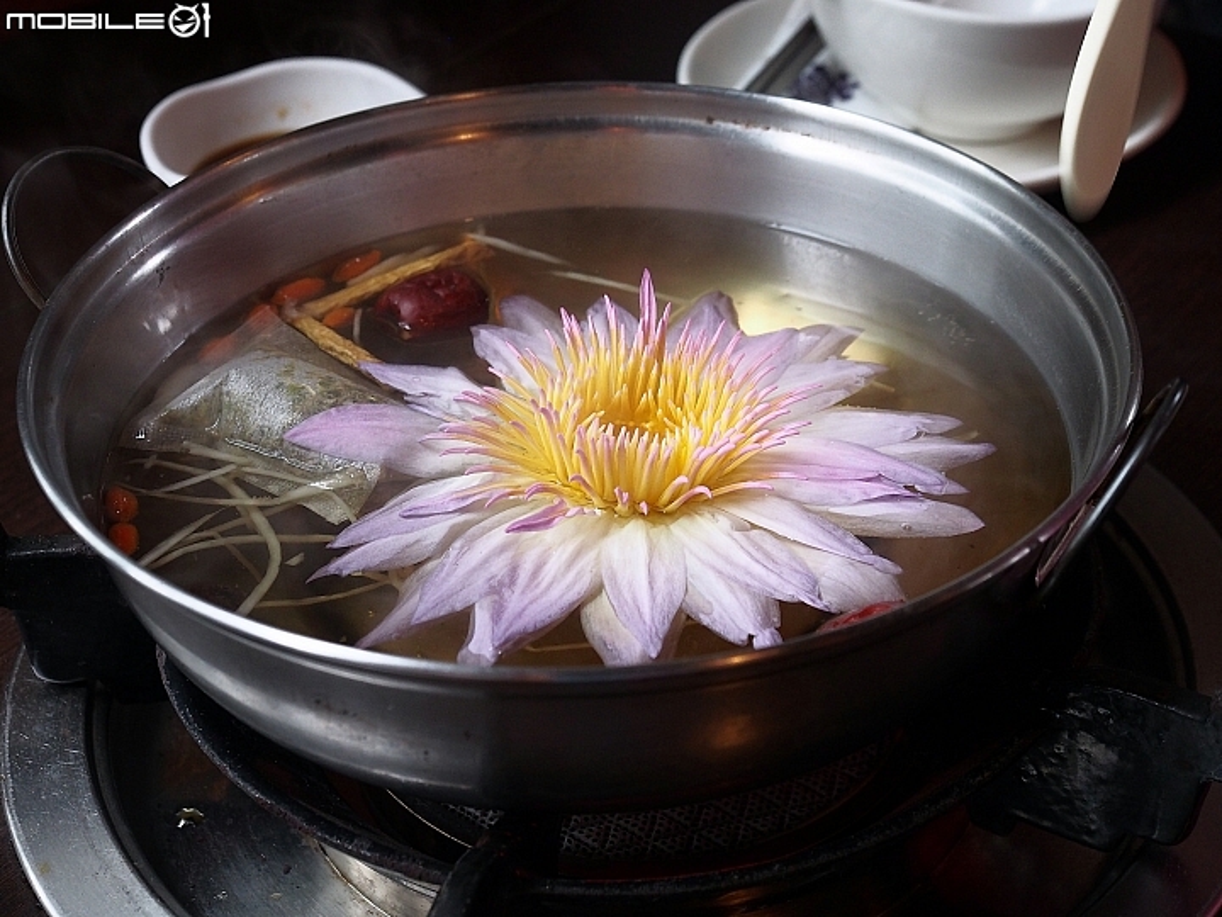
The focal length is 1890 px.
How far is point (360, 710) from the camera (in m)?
0.375
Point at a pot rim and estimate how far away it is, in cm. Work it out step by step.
Position in the image: (577, 678)
Edge pixels: (17, 415), (1137, 389)
Span in pixels = √((1137 - 17)² + (415 - 389)²) = 1120 px
Real span ≈ 21.8 cm
Distance from the camera = focal length × real span / span in pixels = 1890 × 21.8 / 1120 = 36.8 cm
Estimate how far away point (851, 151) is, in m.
0.513
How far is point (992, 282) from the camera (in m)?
0.498
